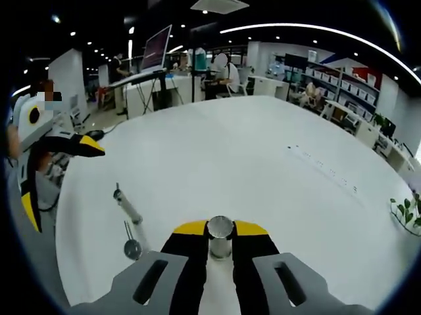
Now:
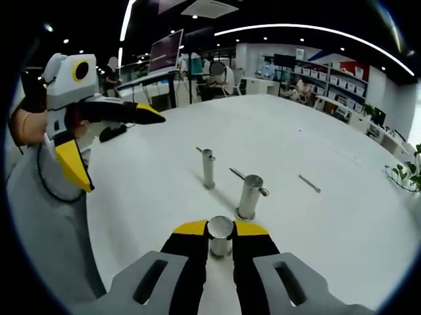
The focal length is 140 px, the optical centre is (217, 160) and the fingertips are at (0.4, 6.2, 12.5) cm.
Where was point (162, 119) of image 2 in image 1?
[102, 152]
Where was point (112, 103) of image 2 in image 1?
[62, 137]
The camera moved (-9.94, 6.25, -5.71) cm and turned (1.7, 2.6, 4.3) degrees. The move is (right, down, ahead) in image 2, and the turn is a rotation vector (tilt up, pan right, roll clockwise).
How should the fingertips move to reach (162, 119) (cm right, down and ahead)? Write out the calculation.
Same point in image 1: (102, 152)
Lens distortion: too large to triangulate
Depth ≈ 18.6 cm
Right of the camera ≈ -8.1 cm
Down from the camera ≈ -6.0 cm
Offset = (right, down, depth) - fingertips = (-8.1, -6.0, 18.6) - (0.4, 6.2, 12.5) = (-8.5, -12.2, 6.1) cm
Would the fingertips close on that exact spot? no
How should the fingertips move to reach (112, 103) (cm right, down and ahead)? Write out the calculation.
Same point in image 1: (62, 137)
Lens distortion: too large to triangulate
Depth ≈ 14.1 cm
Right of the camera ≈ -14.7 cm
Down from the camera ≈ -8.0 cm
Offset = (right, down, depth) - fingertips = (-14.7, -8.0, 14.1) - (0.4, 6.2, 12.5) = (-15.1, -14.2, 1.6) cm
Would the fingertips close on that exact spot? no
